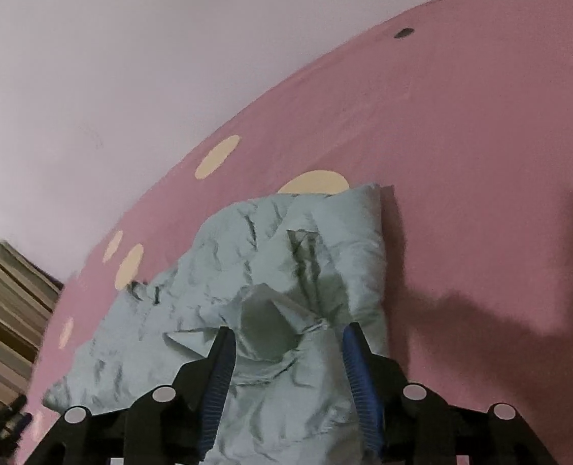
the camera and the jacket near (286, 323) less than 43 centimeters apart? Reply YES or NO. YES.
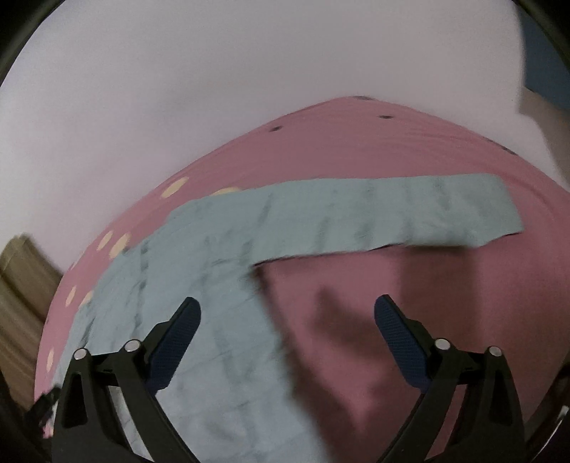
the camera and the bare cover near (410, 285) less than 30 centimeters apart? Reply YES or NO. YES.
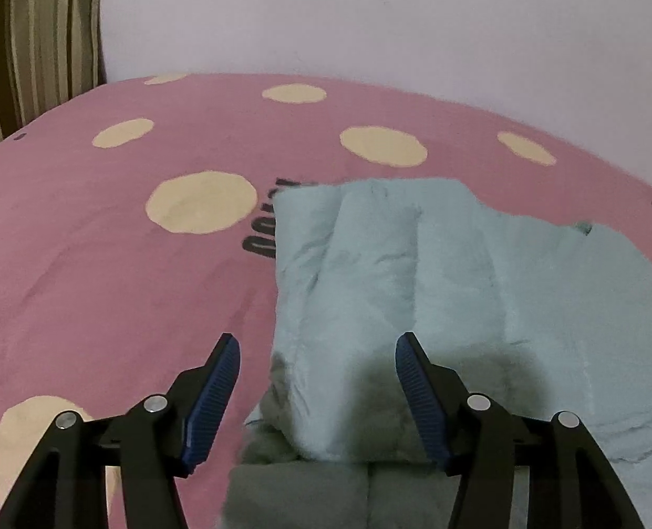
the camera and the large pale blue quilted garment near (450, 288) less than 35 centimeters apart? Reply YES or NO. YES.
